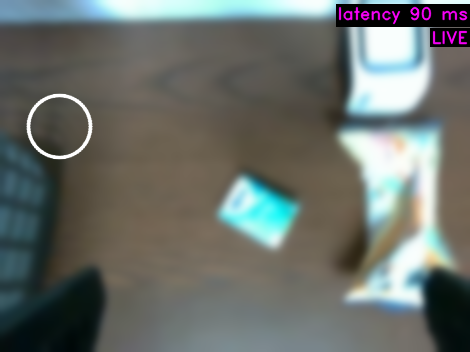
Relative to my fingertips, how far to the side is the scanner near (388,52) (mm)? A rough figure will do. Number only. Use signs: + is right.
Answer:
140
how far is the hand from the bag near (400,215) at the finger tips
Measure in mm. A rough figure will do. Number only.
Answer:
272
